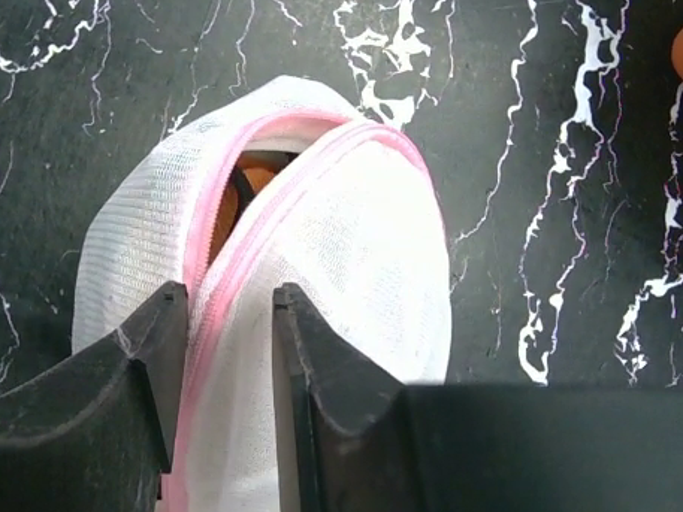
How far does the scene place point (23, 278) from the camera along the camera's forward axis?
0.910ft

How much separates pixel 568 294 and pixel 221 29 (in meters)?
0.215

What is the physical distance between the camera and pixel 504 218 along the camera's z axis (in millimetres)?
333

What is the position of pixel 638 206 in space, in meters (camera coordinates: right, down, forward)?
(0.150, -0.026, 0.350)

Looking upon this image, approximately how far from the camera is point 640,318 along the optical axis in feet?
1.144

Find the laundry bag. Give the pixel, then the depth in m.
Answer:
(357, 245), 0.201 m

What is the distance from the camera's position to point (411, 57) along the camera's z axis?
0.324 meters

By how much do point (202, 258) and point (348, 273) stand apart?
0.168 ft

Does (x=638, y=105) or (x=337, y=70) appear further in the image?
(x=638, y=105)

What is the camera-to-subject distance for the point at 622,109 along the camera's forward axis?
0.350m

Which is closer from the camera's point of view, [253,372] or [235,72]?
[253,372]

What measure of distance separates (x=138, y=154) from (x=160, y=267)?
5.59 inches

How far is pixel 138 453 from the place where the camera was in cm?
9.0

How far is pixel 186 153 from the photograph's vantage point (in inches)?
6.99

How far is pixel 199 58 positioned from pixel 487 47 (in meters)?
0.146

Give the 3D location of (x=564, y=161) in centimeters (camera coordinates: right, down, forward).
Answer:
(11.1, -4.8, 34.1)

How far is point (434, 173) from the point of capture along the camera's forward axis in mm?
325

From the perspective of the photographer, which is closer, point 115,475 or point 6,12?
point 115,475
